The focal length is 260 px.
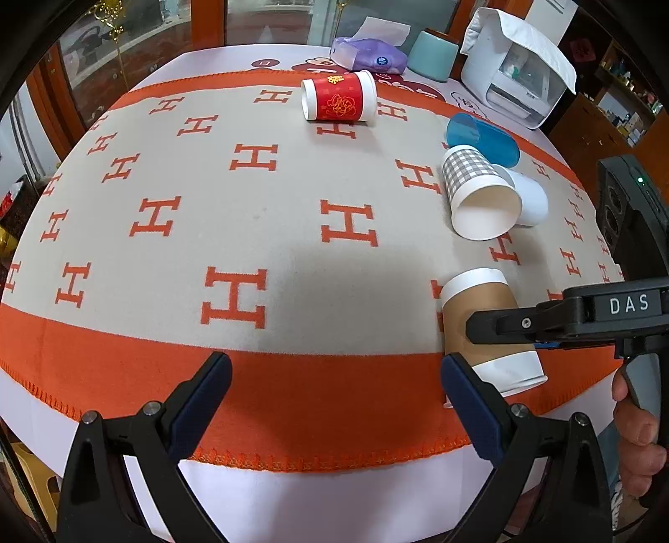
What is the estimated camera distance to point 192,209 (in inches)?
7.56

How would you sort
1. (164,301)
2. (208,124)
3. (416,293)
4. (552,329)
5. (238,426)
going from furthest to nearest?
(208,124)
(416,293)
(164,301)
(238,426)
(552,329)

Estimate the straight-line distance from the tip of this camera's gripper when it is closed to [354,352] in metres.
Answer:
0.041

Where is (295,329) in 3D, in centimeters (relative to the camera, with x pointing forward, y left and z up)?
(16.7, 2.5, -3.1)

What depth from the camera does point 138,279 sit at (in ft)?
0.523

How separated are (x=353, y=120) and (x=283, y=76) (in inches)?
7.15

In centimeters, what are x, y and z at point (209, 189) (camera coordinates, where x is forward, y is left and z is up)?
(20.3, 11.2, 8.6)

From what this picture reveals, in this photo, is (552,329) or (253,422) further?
(253,422)

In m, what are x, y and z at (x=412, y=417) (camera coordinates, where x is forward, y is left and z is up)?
(0.154, -0.055, -0.092)

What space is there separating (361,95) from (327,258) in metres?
0.197

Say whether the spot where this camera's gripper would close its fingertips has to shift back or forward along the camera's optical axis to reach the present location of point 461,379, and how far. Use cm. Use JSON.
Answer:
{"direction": "back", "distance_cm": 4.3}

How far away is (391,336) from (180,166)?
0.256 meters

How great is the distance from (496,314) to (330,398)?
112 mm

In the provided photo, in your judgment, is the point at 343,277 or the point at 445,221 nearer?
the point at 343,277

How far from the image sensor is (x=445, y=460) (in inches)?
5.61

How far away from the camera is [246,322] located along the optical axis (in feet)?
0.536

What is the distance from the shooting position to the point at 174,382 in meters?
0.138

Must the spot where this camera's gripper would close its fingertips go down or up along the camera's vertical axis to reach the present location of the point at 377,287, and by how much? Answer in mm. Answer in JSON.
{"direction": "up", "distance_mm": 32}

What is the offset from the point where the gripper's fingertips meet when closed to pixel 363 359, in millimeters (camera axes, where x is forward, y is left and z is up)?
(36, -21, -16)

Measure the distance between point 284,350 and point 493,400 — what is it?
4.94 inches

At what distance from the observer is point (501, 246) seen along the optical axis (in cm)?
23.5

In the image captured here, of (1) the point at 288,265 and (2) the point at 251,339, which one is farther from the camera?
(1) the point at 288,265

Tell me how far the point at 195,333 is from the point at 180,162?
18.2cm

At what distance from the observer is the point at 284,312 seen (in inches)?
6.72

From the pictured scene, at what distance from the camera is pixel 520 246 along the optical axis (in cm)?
24.3

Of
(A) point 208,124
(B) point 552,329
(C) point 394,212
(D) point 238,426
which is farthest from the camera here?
(A) point 208,124

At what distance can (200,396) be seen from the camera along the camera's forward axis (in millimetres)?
79
